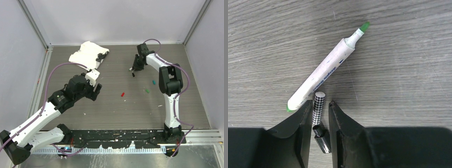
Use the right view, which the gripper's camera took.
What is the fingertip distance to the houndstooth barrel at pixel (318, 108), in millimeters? 4 mm
